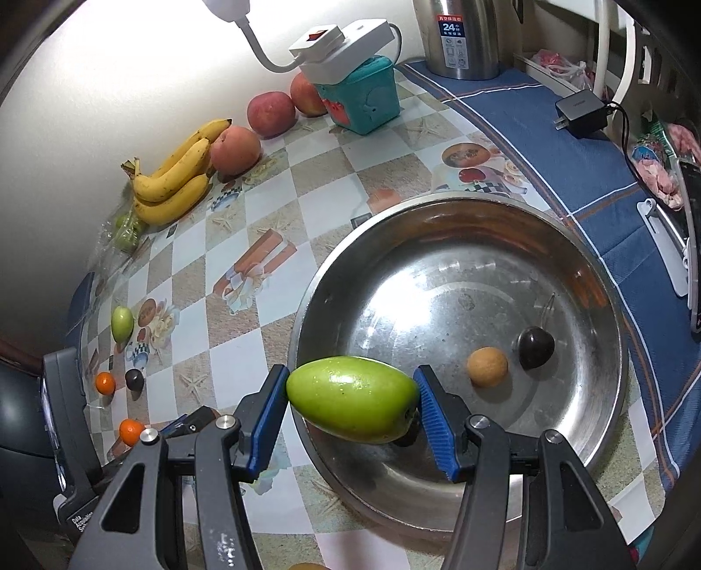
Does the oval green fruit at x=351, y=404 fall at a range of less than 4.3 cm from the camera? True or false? false
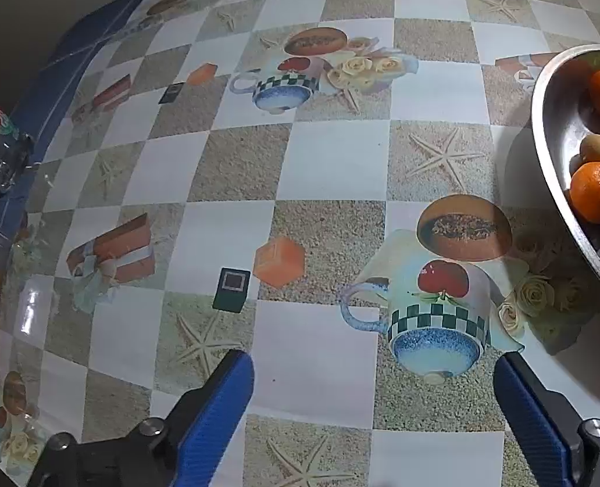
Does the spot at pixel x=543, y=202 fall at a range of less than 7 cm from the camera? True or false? false
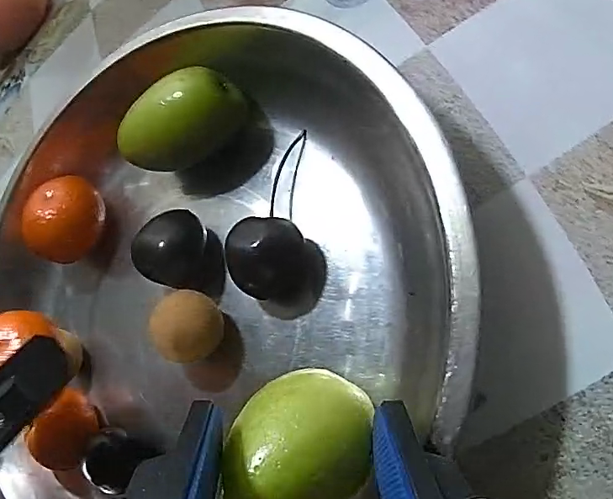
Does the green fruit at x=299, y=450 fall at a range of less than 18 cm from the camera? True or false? true
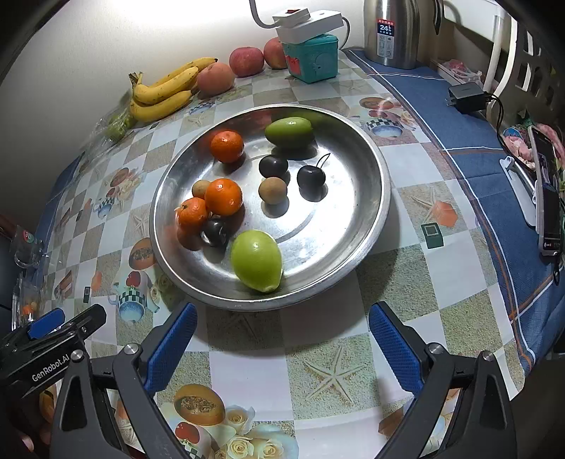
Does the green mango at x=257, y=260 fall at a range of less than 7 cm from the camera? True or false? false
